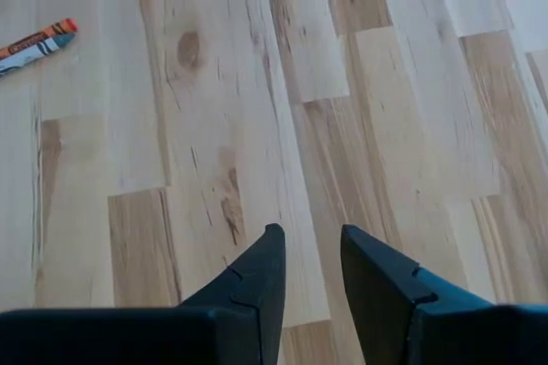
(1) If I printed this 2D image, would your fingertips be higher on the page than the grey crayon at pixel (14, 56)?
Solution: No.
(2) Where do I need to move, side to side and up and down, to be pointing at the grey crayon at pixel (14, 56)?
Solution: Correction is 8.2 inches left and 2.3 inches up.
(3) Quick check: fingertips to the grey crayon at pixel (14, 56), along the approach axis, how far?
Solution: Roughly 6.2 inches.
